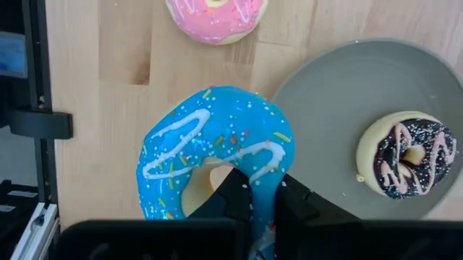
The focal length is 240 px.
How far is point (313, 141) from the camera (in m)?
0.229
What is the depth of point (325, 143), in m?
0.230
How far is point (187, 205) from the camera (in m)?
0.096
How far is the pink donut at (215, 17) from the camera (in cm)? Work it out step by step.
Actual span ≈ 6.5 cm
Opposite edges: (175, 22), (258, 22)
Apparent span = 258 - 175 = 83 px
Depth = focal length × actual span / apparent span = 240 × 6.5 / 83 = 18.8 cm
